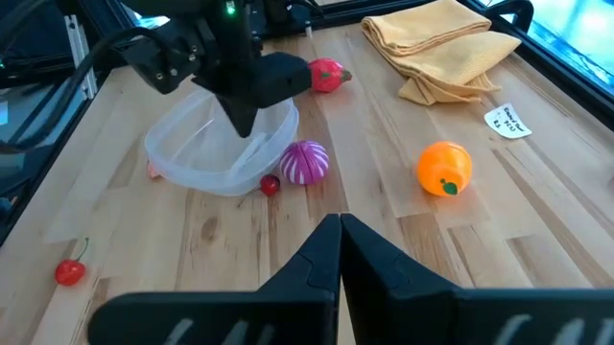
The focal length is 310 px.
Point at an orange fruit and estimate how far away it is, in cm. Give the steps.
Position in the image: (444, 163)
Endpoints: (417, 168), (471, 168)
Apparent span = 471 - 417 = 54 px
Actual span ~ 5.2 cm
Depth = focal length * actual span / apparent span = 310 * 5.2 / 54 = 29.9 cm
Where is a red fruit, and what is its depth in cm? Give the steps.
Position in the image: (329, 73)
Endpoints: (330, 58), (330, 91)
Apparent span = 91 - 58 = 33 px
Actual span ~ 4.8 cm
Depth = focal length * actual span / apparent span = 310 * 4.8 / 33 = 45.1 cm
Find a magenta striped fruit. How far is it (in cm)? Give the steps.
Position in the image: (303, 164)
Endpoints: (280, 162), (328, 162)
Apparent span = 328 - 280 = 48 px
Actual span ~ 5.5 cm
Depth = focal length * actual span / apparent span = 310 * 5.5 / 48 = 35.5 cm
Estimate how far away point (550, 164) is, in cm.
34.5
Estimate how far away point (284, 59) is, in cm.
26.5
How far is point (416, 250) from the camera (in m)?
0.295
